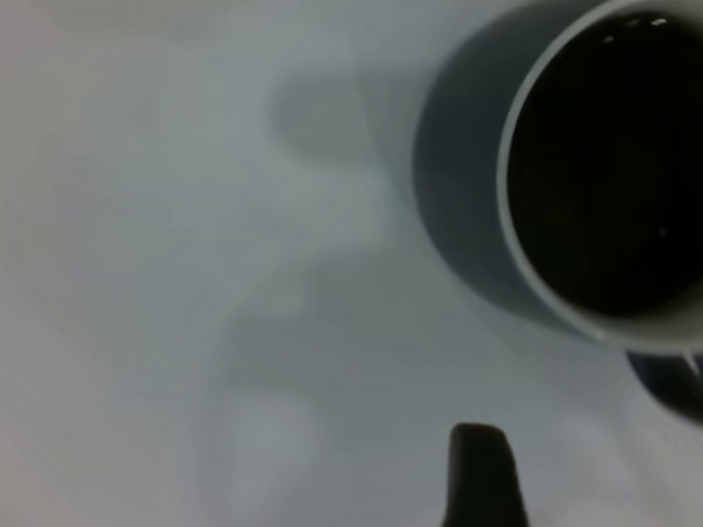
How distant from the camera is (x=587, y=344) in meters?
0.296

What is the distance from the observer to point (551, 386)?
0.294 meters

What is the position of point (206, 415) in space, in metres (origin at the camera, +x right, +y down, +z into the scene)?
(-0.048, 0.051, 0.280)

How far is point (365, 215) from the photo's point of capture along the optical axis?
280mm

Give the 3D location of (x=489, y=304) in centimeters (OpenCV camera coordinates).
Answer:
(4.7, 1.4, 28.9)

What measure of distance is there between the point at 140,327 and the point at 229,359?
1.22 inches

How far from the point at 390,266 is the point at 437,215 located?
0.023m

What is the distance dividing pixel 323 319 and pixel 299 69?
8.3 centimetres

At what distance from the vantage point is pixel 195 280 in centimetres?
27.5

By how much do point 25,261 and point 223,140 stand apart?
0.073 meters

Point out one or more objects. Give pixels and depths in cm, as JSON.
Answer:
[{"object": "coffee", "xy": [631, 164], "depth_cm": 27.8}, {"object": "cup", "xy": [459, 193], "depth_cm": 28.0}]

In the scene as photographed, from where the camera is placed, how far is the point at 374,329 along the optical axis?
0.284 m

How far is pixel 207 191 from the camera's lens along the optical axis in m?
0.272

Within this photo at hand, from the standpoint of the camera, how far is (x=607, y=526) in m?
0.302

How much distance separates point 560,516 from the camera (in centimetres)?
29.9
